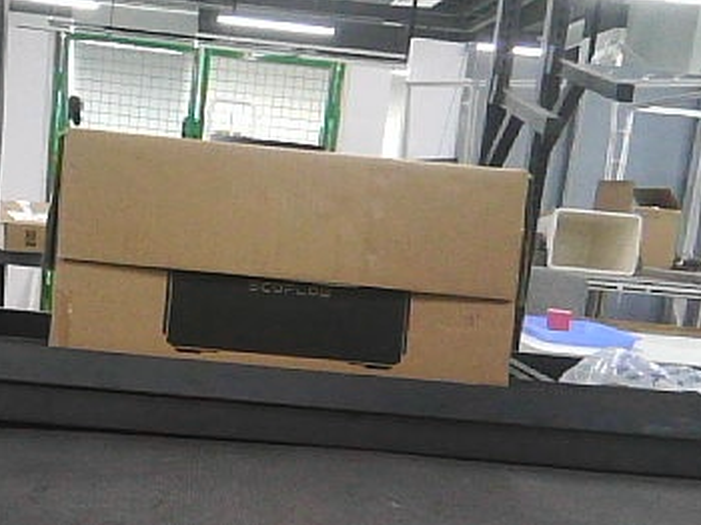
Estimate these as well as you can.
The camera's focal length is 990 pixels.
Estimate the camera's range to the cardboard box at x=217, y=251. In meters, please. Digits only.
0.948

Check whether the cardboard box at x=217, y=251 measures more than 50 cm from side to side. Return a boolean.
False

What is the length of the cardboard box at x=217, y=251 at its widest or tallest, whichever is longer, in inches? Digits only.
17.6

